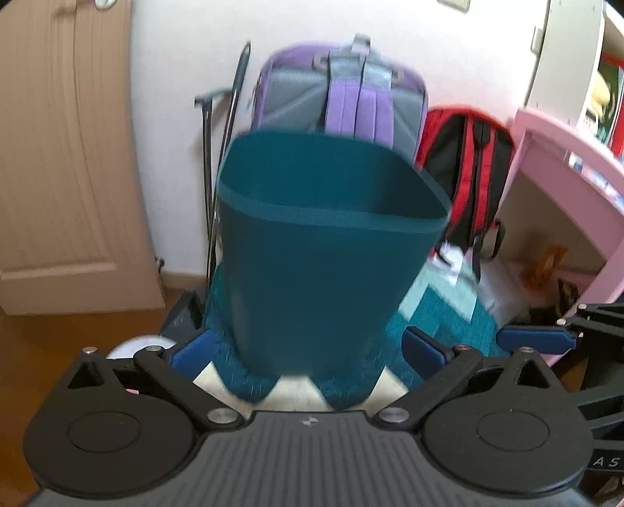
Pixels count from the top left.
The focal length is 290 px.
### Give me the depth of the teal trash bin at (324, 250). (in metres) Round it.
around 0.23 m

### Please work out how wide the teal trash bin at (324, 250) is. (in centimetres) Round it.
around 19 cm

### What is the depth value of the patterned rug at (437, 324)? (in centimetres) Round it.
around 54 cm

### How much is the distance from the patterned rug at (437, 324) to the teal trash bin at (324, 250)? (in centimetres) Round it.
around 41 cm

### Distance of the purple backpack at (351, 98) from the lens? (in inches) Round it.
around 17 in

